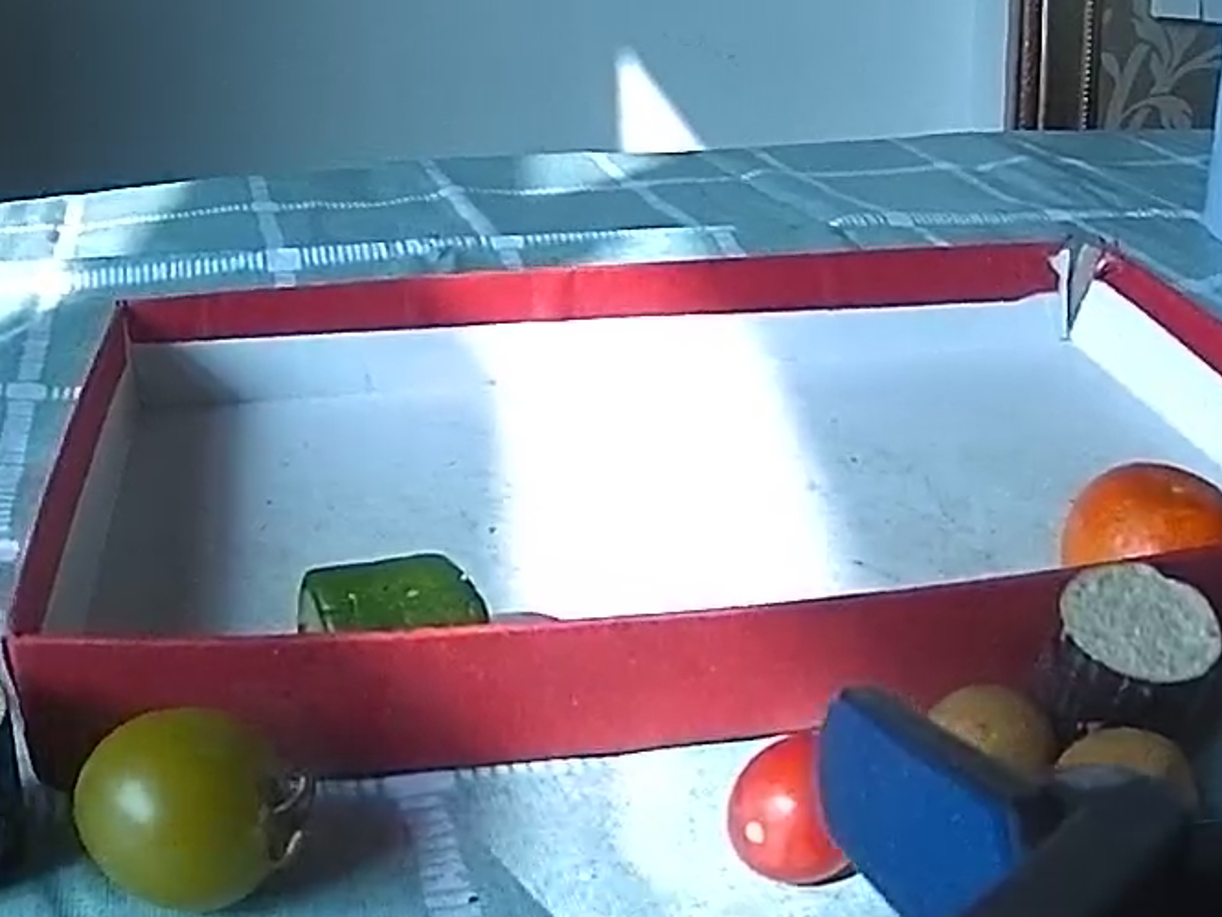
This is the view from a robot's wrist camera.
**Question:** Moving the green tomato at pixel 184,807 the least distance sideways to touch a side border, which border, right or left, would it touch?
Options: right | left
**Answer:** left

**Question:** Which side of centre would the green tomato at pixel 184,807 appear on in a copy of this photo wrongly mirrored left-to-right once, right or left?
Options: left | right
**Answer:** right

